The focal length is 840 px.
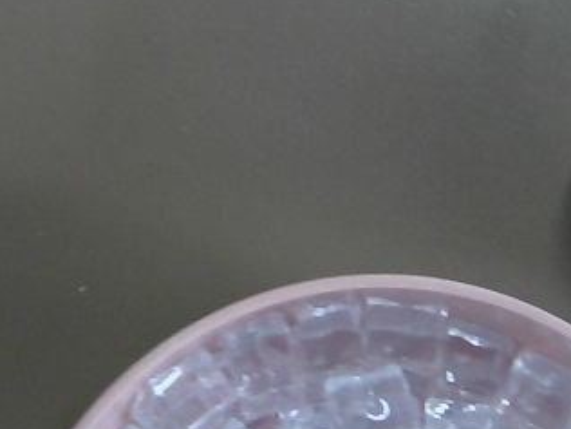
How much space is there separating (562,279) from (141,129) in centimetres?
16.9

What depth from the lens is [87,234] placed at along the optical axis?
0.316m

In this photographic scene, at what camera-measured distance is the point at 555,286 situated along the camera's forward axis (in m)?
0.321

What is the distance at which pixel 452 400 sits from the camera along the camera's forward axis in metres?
0.258

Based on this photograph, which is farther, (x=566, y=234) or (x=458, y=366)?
(x=566, y=234)

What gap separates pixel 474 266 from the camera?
0.320 meters

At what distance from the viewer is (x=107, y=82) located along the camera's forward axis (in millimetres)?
315

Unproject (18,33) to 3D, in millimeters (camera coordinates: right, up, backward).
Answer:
(-102, 69, -313)

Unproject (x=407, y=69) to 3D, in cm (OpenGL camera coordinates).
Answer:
(4.7, 5.5, -31.8)

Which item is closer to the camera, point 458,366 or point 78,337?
point 458,366

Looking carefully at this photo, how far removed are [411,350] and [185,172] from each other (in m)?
0.113

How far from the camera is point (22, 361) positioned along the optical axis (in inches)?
12.43

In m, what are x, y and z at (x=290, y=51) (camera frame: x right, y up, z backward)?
(0.002, 0.062, -0.316)

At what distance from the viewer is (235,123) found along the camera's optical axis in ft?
1.038

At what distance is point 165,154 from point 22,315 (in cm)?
8.1

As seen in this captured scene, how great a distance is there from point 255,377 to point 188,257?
77mm

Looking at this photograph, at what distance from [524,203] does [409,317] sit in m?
0.096

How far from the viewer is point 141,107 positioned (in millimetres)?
315

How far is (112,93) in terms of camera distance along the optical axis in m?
0.315

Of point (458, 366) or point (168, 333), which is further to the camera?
point (168, 333)

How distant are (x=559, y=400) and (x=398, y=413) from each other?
4.7cm
